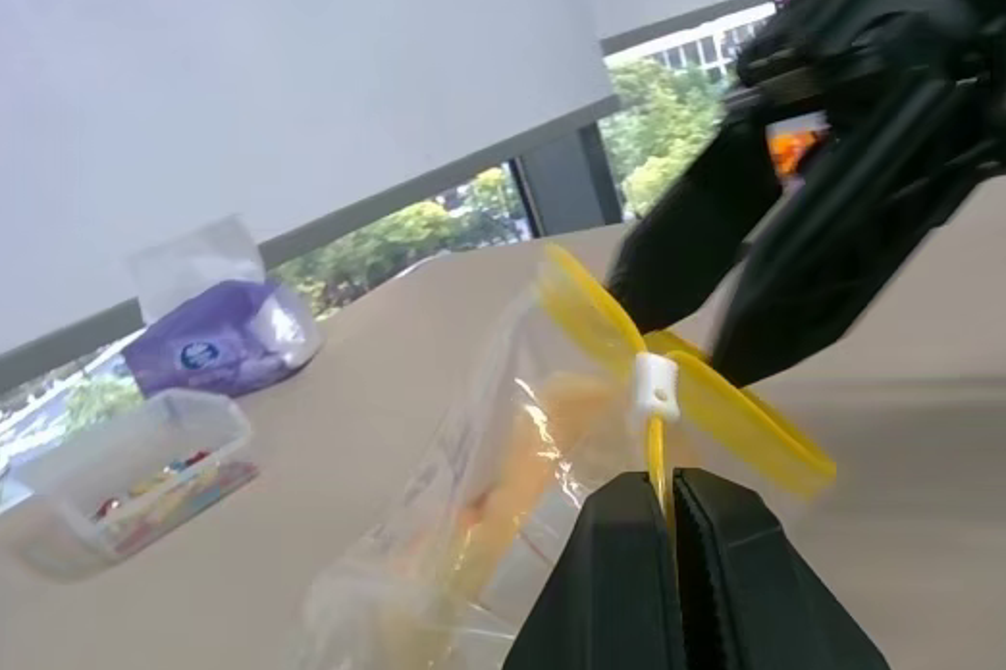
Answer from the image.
### So how far away from us is the bag located at [228, 334] in this picture? Round it.
Roughly 54 centimeters.

### What does the bag located at [228, 334] measure across? Round it.
Roughly 12 centimeters.

